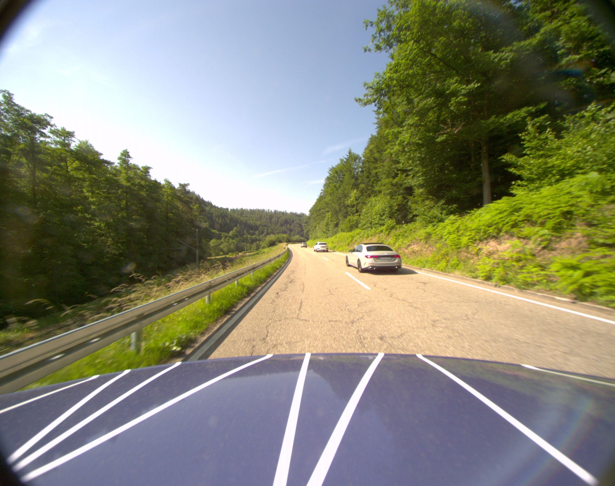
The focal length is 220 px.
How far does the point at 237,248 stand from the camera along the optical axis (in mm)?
78098

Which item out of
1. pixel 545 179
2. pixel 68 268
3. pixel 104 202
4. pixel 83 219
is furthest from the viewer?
pixel 104 202

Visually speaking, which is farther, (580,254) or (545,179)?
(545,179)

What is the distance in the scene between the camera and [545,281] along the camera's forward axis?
600 cm

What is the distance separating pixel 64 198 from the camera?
81.6ft

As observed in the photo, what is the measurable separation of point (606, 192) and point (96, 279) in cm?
4882

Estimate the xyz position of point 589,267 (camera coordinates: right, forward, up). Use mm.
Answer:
(6630, 5104, -522)

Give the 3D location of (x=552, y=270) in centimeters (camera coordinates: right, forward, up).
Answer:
(621, 549, -64)

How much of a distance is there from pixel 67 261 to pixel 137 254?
14.5 meters

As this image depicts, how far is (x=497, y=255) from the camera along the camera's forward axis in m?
8.21

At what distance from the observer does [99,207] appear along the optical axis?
35025mm

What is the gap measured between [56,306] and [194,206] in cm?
5953

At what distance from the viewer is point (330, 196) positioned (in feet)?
249

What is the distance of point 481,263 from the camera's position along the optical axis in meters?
8.17

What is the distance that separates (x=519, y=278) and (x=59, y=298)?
132 ft

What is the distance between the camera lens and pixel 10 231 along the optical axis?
64.3 ft

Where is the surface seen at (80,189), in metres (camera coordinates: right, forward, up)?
(-33.20, 31.36, 8.13)

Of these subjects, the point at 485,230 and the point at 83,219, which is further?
the point at 83,219

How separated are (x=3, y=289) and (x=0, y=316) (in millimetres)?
3528

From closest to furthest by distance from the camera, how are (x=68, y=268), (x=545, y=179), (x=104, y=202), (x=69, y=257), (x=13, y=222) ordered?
(x=545, y=179) < (x=13, y=222) < (x=69, y=257) < (x=68, y=268) < (x=104, y=202)

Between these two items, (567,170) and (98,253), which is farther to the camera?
(98,253)

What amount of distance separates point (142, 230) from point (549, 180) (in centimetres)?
5456

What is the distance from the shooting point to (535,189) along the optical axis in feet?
34.2
